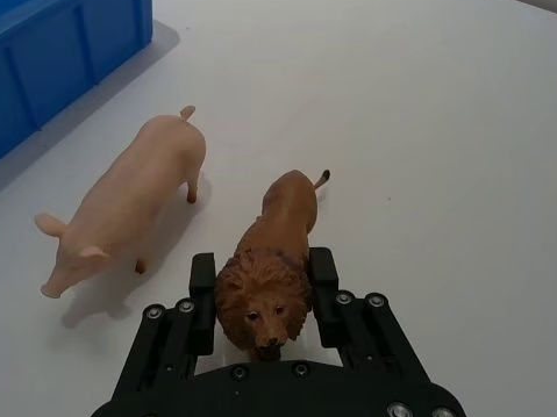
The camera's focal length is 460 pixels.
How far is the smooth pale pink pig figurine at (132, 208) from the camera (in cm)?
18.8
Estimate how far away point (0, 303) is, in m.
0.188
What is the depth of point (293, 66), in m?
0.318
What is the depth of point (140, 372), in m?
0.123
